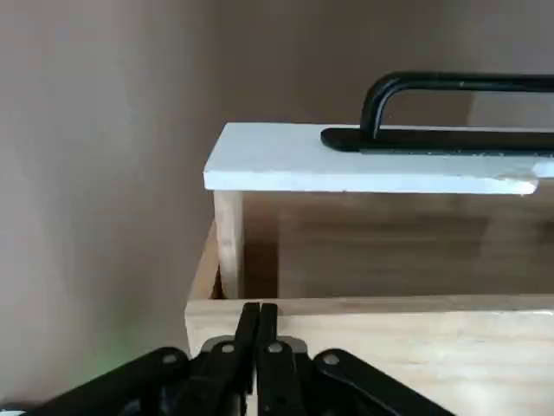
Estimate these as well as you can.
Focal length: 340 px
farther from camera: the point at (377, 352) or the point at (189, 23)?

The point at (189, 23).

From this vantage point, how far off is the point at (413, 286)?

About 22.2 cm.

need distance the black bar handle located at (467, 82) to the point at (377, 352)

About 13.5 cm.

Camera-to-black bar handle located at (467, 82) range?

About 15.0 cm.

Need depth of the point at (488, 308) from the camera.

About 16.1 cm.

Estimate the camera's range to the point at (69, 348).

About 45.4 cm.

